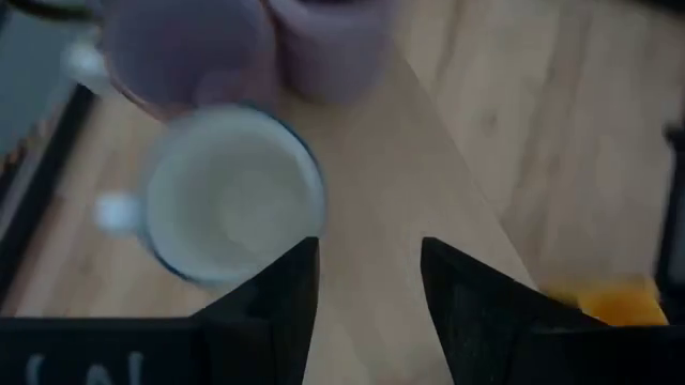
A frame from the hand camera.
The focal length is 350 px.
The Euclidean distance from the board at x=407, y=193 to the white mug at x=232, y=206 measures 156 mm.
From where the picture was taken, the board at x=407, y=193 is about 278 mm away.
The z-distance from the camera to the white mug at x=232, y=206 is 159 mm.
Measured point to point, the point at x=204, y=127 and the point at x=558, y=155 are 447 mm apart.
